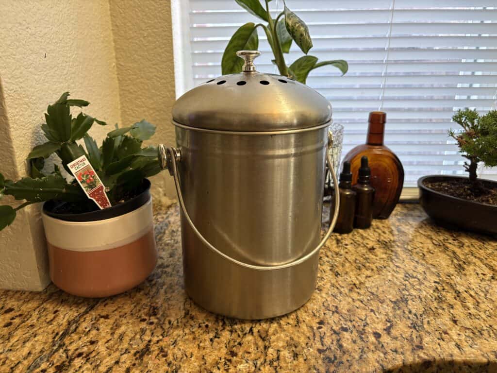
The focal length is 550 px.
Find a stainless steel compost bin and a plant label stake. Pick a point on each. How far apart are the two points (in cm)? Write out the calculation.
Stainless steel compost bin: at (250, 190), depth ≈ 58.8 cm
Plant label stake: at (89, 181), depth ≈ 64.7 cm
Gap in the image plane ≈ 19.0 cm
Depth gap = 64.7 − 58.8 = 5.9 cm
Straight-line distance = √(gap in the image plane² + depth gap²) = √(19.0² + 5.9²) = 19.9 cm
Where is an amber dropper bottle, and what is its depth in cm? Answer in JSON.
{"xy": [364, 196], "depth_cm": 87.1}
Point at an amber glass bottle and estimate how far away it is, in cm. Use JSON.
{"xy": [379, 167], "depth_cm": 90.4}
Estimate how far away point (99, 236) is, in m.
0.642
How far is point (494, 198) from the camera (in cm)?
84.8
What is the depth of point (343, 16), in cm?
96.5
